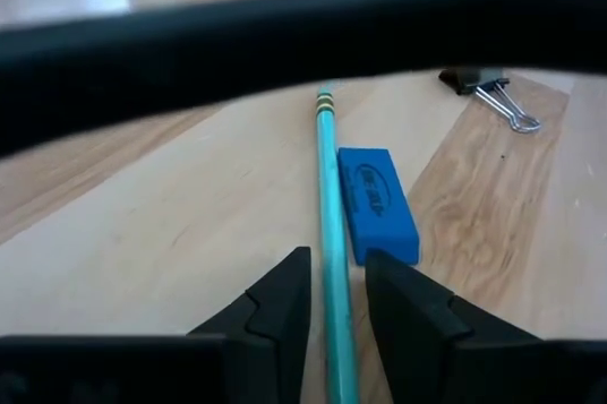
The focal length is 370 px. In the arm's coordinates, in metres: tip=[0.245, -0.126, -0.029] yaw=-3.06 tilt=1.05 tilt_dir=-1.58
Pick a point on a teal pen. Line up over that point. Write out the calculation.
Teal pen: at (338, 306)
Spot straight below the gripper: (339, 267)
Error right in the picture: about -0.003 m
Error up in the picture: about -0.016 m
Picture right, in the arm's axes = (cos(yaw), sin(yaw)) = (cos(-3.06), sin(-3.06)) = (-0.997, -0.082)
Picture up, in the arm's axes = (-sin(yaw), cos(yaw)) = (0.082, -0.997)
Move = error right * picture right + error up * picture up = -0.003 * (-0.997, -0.082) + (-0.016) * (0.082, -0.997) = (0.002, 0.016) m
Goal = tip + move = (0.245, -0.126) + (0.002, 0.016) = (0.247, -0.110) m
Length of the move = sqrt(0.002^2 + 0.016^2) = 0.016 m
Already lined up (within 0.02 m)? 0.016 < 0.02, so yes
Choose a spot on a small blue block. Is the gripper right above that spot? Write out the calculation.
Small blue block: at (383, 229)
Spot straight below the gripper: (339, 267)
Error right in the picture: about 0.012 m
Error up in the picture: about 0.008 m
Picture right, in the arm's axes = (cos(yaw), sin(yaw)) = (cos(-3.06), sin(-3.06)) = (-0.997, -0.082)
Picture up, in the arm's axes = (-sin(yaw), cos(yaw)) = (0.082, -0.997)
Move = error right * picture right + error up * picture up = 0.012 * (-0.997, -0.082) + 0.008 * (0.082, -0.997) = (-0.011, -0.009) m
Goal = tip + move = (0.245, -0.126) + (-0.011, -0.009) = (0.234, -0.135) m
Length of the move = sqrt((-0.011)^2 + (-0.009)^2) = 0.014 m
Lined up (within 0.02 m)? 0.014 < 0.02, so yes
